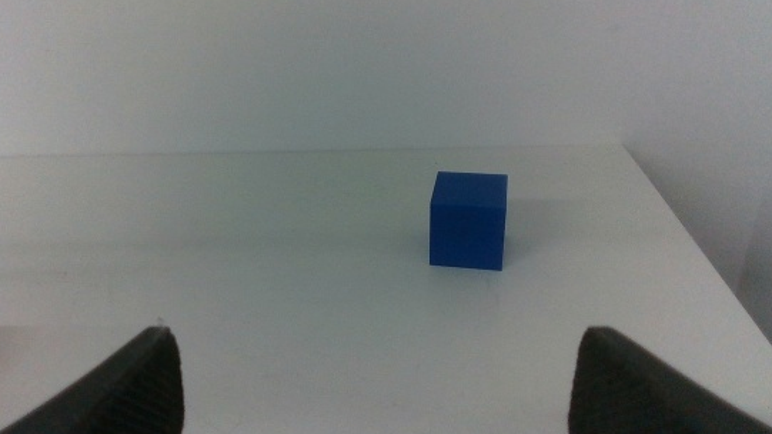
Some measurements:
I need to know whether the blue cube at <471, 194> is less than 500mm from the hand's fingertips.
Yes
